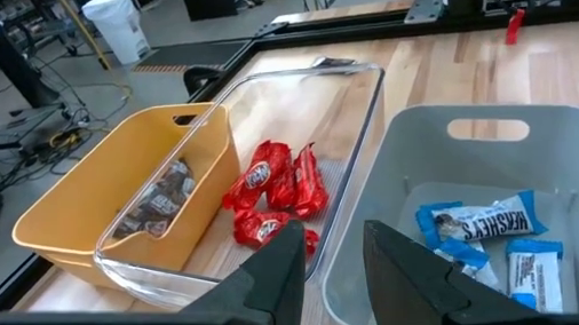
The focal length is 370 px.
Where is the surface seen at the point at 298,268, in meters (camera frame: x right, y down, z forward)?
(0.002, 0.023, 0.079)

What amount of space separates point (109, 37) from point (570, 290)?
4268 mm

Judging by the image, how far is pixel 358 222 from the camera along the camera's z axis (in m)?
0.24

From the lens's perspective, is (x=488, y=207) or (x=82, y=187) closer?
(x=488, y=207)

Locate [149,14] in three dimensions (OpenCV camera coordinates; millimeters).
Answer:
(-2000, -2115, 5379)

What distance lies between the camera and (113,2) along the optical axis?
3.66 metres

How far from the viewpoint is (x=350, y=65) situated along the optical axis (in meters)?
0.55

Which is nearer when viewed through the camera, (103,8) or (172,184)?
(172,184)

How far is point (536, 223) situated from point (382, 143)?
0.13 m

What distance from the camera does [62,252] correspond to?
28.6 centimetres

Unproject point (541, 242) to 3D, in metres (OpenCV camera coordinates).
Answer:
(0.172, 0.054, 0.244)

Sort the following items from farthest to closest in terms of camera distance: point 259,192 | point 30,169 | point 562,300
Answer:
point 30,169 > point 259,192 > point 562,300

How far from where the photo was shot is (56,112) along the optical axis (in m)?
3.25

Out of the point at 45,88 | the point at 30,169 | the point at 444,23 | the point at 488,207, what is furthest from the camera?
the point at 45,88

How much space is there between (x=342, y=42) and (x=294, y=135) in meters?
0.26

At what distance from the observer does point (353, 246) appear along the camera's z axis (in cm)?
23.1

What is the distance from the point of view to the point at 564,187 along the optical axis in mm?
269

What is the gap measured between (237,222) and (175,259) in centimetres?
6.2

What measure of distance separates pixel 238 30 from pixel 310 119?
3.60 metres

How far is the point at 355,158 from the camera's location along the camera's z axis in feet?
0.77

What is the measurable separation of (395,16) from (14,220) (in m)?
2.46

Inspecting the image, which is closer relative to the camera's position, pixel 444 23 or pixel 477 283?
pixel 477 283

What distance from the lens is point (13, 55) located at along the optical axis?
3.02 meters
